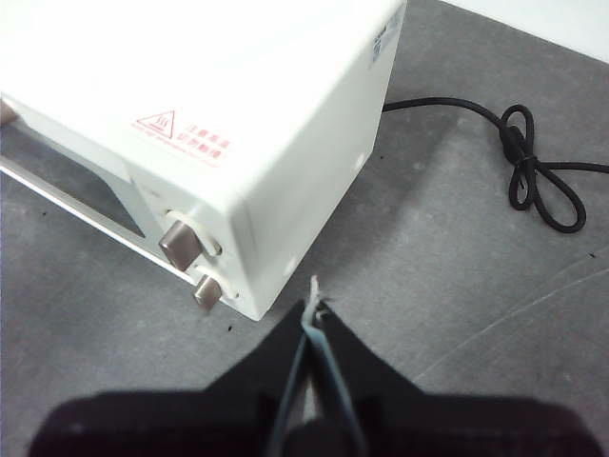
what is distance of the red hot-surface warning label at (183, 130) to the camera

20.9 centimetres

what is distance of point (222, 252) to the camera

24.2 centimetres

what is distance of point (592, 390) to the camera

35.2 centimetres

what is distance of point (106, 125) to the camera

20.9 centimetres

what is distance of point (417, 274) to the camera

39.7 centimetres

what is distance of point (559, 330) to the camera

37.5 centimetres

